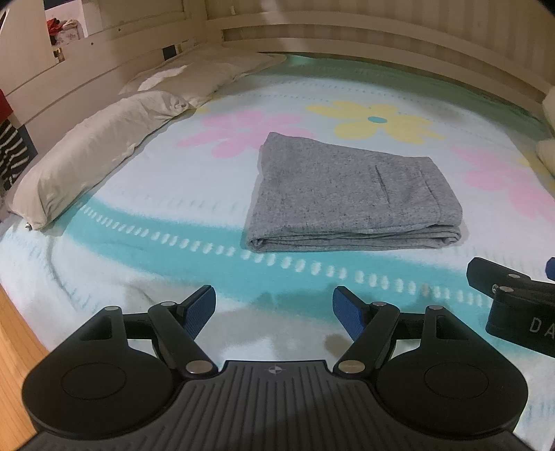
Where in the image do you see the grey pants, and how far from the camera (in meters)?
[350, 198], 0.323 meters

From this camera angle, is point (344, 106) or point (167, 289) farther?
point (344, 106)

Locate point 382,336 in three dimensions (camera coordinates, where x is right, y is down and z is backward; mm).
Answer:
(34, 33, -74)

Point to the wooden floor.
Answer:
[14,350]

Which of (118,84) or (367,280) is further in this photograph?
(118,84)

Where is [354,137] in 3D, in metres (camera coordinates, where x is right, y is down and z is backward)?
(0.159, -0.203, -0.499)

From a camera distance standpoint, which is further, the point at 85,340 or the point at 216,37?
the point at 216,37

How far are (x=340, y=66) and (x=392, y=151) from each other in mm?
724

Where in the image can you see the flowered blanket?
[173,194]

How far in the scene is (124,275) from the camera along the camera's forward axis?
28.6 cm

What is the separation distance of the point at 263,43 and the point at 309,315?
129.3 centimetres

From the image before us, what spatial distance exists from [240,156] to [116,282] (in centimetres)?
30.9

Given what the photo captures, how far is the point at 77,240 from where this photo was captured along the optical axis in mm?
333

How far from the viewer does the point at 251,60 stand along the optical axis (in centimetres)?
93.8

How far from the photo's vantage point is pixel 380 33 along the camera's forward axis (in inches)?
32.94

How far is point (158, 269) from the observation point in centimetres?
29.6

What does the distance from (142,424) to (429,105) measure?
0.92 metres

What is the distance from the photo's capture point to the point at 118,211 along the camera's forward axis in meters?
0.38

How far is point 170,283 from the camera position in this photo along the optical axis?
281 millimetres

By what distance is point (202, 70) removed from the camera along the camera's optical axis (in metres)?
0.78
